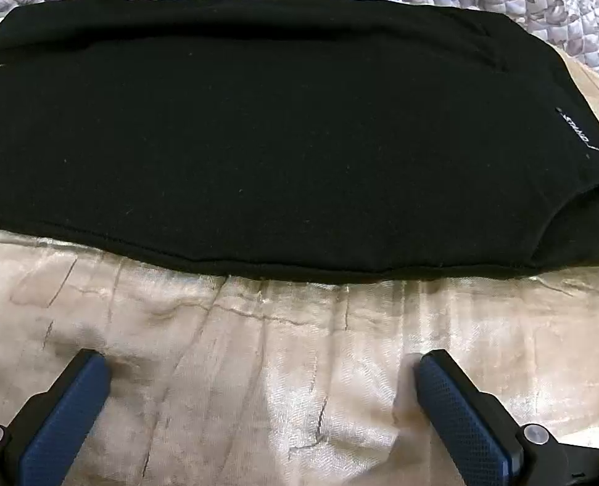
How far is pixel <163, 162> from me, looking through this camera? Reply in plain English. It's about 14.7 cm away.
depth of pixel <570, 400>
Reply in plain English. Close to 9.9 cm.
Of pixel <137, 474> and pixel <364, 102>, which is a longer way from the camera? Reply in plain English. Farther: pixel <364, 102>
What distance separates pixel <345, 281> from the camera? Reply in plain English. Its depth is about 12.6 cm.
